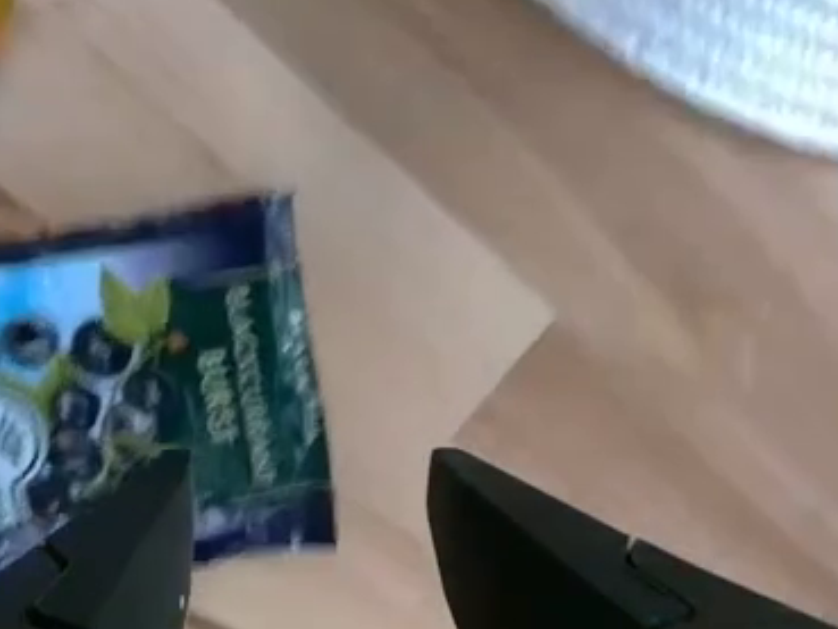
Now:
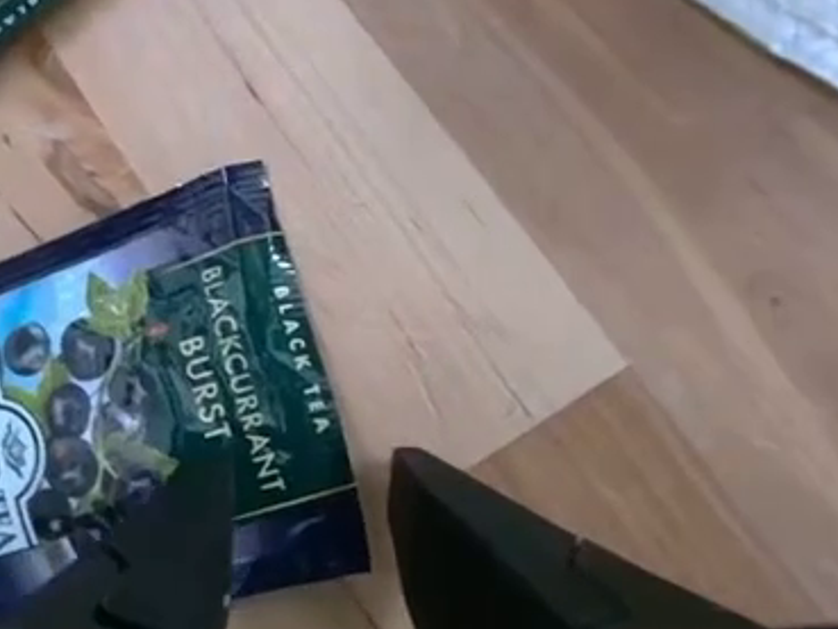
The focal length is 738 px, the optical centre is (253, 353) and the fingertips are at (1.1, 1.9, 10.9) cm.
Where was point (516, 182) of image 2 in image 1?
[448, 189]
